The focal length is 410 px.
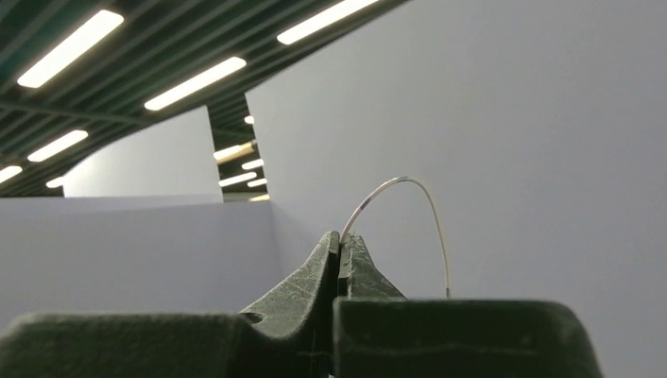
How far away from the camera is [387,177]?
2.927 feet

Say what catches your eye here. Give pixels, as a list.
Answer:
- white cable [404, 179]

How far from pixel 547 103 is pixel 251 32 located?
2.122 m

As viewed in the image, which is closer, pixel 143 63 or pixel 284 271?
pixel 284 271

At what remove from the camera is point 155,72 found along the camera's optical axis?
282.5cm

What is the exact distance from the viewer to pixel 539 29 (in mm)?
671

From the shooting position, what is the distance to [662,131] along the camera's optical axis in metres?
0.565

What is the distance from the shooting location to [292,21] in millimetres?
2426

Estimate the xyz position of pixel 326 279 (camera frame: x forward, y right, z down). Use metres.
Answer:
(0.099, -0.002, 0.022)

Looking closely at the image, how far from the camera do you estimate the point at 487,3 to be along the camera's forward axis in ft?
2.386

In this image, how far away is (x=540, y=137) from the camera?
67.8cm

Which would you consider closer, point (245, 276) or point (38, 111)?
point (245, 276)

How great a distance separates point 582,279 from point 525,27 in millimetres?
437

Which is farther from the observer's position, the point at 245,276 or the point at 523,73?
the point at 245,276

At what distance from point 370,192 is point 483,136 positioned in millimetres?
284

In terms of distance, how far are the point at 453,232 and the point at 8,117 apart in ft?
12.742

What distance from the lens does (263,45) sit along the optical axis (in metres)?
2.655

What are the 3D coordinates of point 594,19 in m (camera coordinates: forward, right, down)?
(0.615, 0.411, -0.267)
